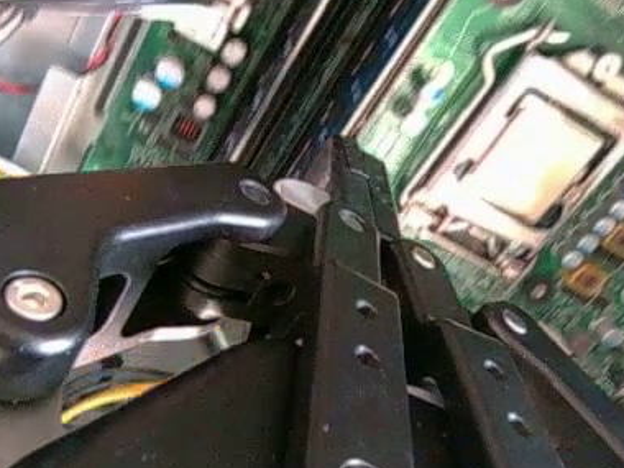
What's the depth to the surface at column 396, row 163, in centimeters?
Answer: 20.6 centimeters
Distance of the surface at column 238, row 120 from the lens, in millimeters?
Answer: 185 millimeters
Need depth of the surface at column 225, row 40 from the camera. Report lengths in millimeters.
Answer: 175 millimeters
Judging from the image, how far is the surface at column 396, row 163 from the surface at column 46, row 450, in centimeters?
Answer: 15.9 centimeters
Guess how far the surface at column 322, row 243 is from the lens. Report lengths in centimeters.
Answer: 11.2 centimeters
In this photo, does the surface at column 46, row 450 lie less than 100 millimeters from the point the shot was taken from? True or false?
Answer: true
